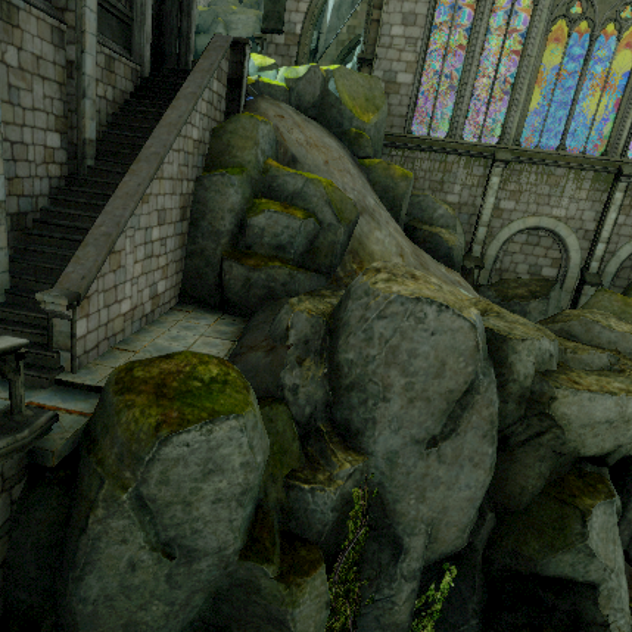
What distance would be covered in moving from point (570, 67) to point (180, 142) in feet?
138

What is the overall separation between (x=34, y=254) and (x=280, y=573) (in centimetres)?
754

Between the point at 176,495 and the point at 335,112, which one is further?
the point at 335,112

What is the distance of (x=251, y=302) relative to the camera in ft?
40.0

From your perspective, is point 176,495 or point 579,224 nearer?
point 176,495

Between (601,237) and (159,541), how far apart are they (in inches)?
858

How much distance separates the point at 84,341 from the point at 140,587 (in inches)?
163

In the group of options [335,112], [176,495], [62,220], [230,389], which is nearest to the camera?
[176,495]

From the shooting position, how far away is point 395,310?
7931 mm

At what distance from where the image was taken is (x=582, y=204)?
2145 cm

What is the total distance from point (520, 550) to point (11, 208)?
11.8 metres

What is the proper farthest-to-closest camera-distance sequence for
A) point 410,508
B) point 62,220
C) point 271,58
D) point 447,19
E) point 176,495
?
point 447,19
point 271,58
point 62,220
point 410,508
point 176,495

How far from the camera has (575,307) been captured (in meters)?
22.0

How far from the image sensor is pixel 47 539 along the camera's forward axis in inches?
228

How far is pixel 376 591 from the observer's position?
8.56 metres

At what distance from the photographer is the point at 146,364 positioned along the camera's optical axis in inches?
273

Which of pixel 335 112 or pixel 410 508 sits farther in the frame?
pixel 335 112

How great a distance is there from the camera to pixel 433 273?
52.1 feet

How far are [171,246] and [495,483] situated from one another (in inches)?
350

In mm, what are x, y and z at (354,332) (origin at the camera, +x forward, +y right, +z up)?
(8274, 624, -299)

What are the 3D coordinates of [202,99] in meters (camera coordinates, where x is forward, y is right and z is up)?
(12.02, -2.94, 5.50)

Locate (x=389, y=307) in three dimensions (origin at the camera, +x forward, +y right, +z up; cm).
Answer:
(798, 118, 13)

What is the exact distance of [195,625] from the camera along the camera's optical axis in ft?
22.0
